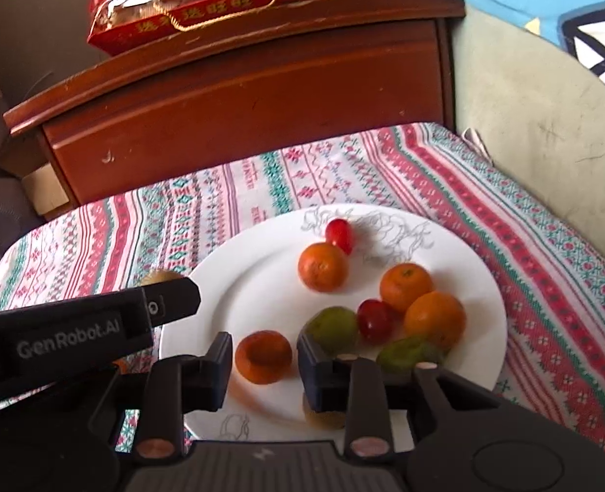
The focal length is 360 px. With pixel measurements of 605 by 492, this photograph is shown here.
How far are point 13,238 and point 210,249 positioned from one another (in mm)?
413

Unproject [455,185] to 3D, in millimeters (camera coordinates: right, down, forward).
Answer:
(134, -52, 298)

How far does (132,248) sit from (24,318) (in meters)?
0.269

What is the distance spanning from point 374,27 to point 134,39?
14.68 inches

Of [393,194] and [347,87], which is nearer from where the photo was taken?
[393,194]

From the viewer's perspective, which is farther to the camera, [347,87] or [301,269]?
[347,87]

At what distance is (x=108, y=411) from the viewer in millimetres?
67

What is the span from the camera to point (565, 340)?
167 millimetres

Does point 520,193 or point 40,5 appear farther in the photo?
point 40,5

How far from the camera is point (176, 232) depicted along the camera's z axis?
1.036 ft

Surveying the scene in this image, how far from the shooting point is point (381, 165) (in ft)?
1.151

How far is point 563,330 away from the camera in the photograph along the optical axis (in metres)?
0.173

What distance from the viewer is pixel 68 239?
34.0 centimetres

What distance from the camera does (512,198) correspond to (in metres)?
0.261

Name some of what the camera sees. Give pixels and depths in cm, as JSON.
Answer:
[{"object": "orange", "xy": [263, 357], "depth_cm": 16.8}, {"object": "white plate", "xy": [257, 289], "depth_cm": 24.2}]

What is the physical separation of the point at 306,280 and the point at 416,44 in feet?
0.903

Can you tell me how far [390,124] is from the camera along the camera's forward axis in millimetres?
375

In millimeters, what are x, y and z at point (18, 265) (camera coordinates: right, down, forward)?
(-327, 21, 331)
